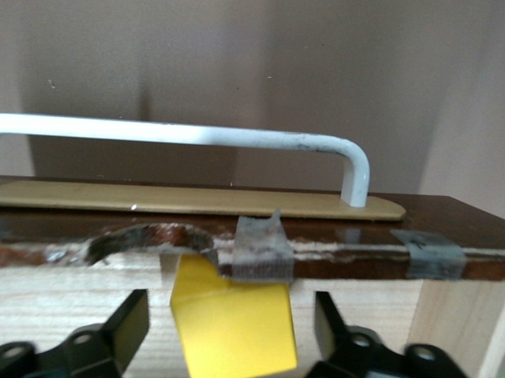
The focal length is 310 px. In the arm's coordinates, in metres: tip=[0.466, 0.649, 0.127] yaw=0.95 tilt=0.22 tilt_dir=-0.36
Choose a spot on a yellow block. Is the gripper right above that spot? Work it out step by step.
Yellow block: pixel (233, 326)
Where the gripper would land: (234, 301)
Offset right in the picture ≈ -0.001 m
Offset up in the picture ≈ 0.004 m
Picture right, in the arm's axes = (cos(yaw), sin(yaw)) = (cos(0.95), sin(0.95)) = (0.582, 0.813)
Picture up, in the arm's axes = (-sin(yaw), cos(yaw)) = (-0.813, 0.582)
Move = offset right · picture right + offset up · picture up = -0.001 · (0.582, 0.813) + 0.004 · (-0.813, 0.582) = (-0.004, 0.002) m
Target = tip + move = (0.466, 0.649) + (-0.004, 0.002) = (0.462, 0.651) m
Distance to move = √((-0.004)² + 0.002²) = 0.004 m
Lined up (within 0.02 m)? 0.004 < 0.02, so yes
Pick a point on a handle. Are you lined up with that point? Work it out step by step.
Handle: pixel (13, 124)
Where the gripper would land: (234, 301)
Offset right in the picture ≈ -0.077 m
Offset up in the picture ≈ 0.097 m
Picture right, in the arm's axes = (cos(yaw), sin(yaw)) = (cos(0.95), sin(0.95)) = (0.582, 0.813)
Picture up, in the arm's axes = (-sin(yaw), cos(yaw)) = (-0.813, 0.582)
Move = offset right · picture right + offset up · picture up = -0.077 · (0.582, 0.813) + 0.097 · (-0.813, 0.582) = (-0.124, -0.006) m
Target = tip + move = (0.466, 0.649) + (-0.124, -0.006) = (0.342, 0.643) m
Distance to move = √((-0.124)² + (-0.006)²) = 0.124 m
Lined up (within 0.02 m)? 0.124 ≥ 0.02, so no
